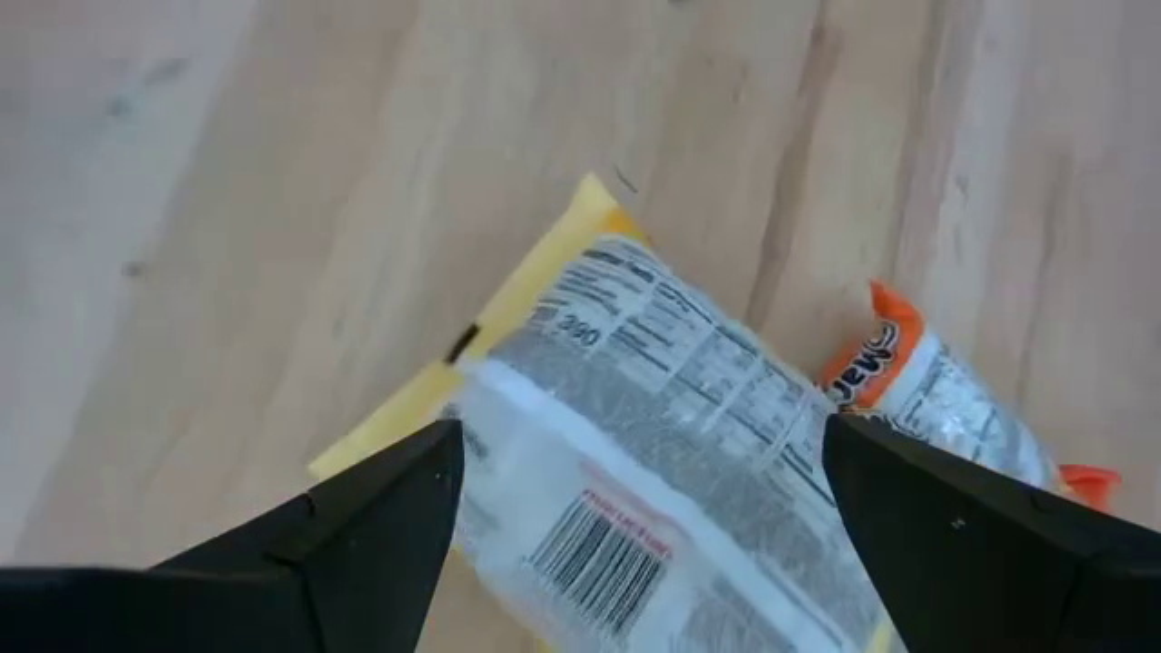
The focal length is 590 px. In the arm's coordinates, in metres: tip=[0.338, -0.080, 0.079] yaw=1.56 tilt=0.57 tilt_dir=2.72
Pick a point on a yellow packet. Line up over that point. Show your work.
Yellow packet: pixel (672, 452)
Going straight down, the gripper lands at: (589, 433)
Error right in the picture ~ 0.020 m
Error up in the picture ~ -0.005 m
Picture right, in the arm's axes = (cos(yaw), sin(yaw)) = (cos(1.56), sin(1.56)) = (0.011, 1.000)
Picture up, in the arm's axes = (-sin(yaw), cos(yaw)) = (-1.000, 0.011)
Move = error right * picture right + error up * picture up = 0.020 * (0.011, 1.000) + (-0.005) * (-1.000, 0.011) = (0.005, 0.020) m
Goal = tip + move = (0.338, -0.080) + (0.005, 0.020) = (0.343, -0.060) m
Distance to move = sqrt(0.005**2 + 0.020**2) = 0.021 m
Lined up before the move (within 0.02 m)? 0.021 >= 0.02, so no
